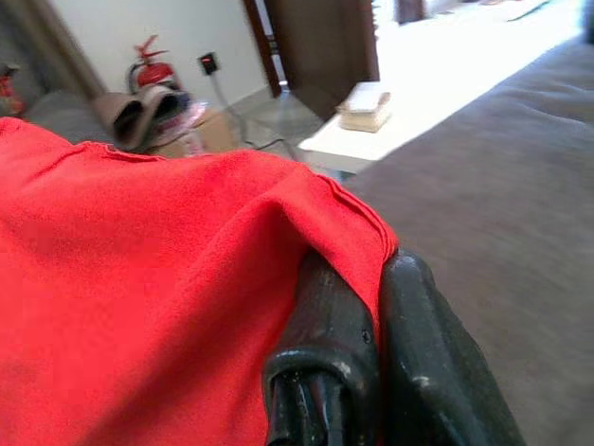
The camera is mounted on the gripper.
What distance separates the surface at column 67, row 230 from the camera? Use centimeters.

I'd say 11.6cm.

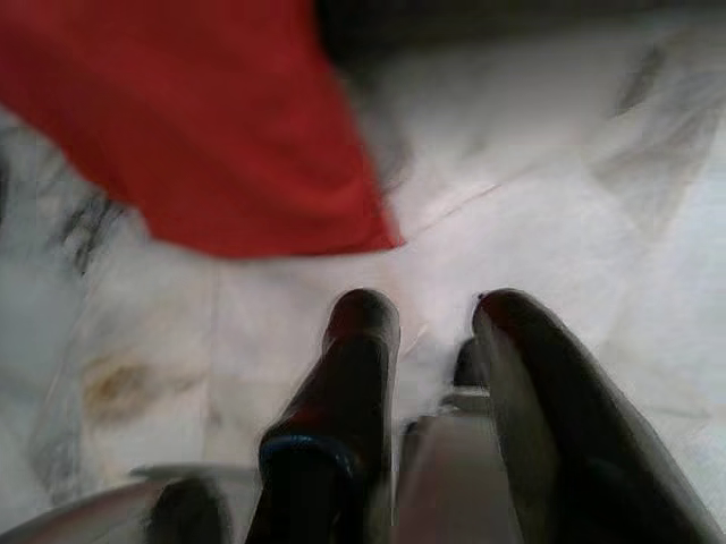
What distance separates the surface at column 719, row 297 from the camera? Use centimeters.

I'd say 54.9cm.

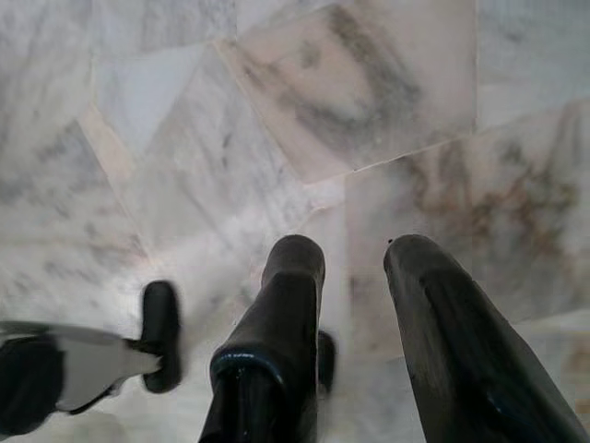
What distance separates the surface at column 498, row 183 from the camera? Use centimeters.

I'd say 60.3cm.

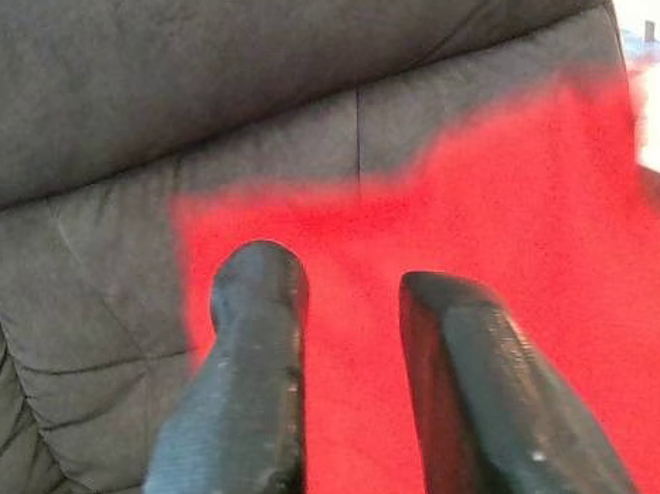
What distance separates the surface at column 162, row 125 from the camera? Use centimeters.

I'd say 52.2cm.

